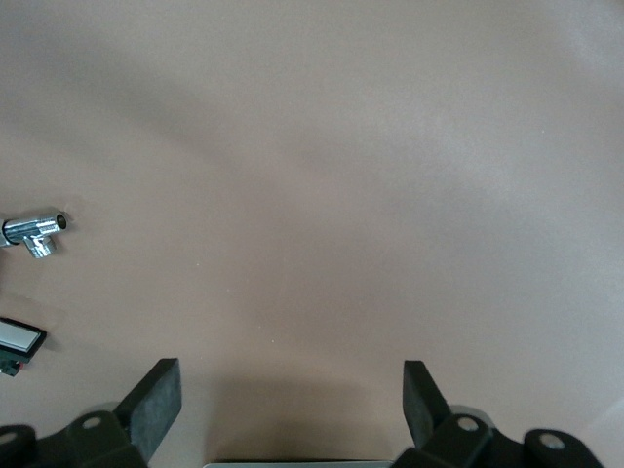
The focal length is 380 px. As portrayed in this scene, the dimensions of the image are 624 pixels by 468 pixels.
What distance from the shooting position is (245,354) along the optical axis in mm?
441

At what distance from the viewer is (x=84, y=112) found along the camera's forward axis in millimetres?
314

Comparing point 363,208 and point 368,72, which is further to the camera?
point 363,208

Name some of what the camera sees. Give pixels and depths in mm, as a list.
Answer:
- small metal fitting (34, 233): 335 mm

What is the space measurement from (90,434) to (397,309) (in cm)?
37.0

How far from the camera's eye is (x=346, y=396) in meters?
0.489

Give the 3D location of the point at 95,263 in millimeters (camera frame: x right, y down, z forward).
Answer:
(-218, 25, 372)

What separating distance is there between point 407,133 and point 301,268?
17.1 centimetres

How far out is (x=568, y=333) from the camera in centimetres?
48.3

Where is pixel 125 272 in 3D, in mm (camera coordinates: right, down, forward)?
(-192, 35, 380)

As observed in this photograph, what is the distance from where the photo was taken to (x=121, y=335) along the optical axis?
412 millimetres

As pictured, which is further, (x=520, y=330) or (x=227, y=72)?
(x=520, y=330)

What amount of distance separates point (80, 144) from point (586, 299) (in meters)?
0.575

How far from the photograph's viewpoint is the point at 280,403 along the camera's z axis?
1.581 feet

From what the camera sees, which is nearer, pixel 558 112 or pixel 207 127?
pixel 207 127

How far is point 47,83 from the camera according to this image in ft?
0.990

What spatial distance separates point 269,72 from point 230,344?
0.292m

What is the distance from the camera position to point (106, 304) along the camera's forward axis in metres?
0.394
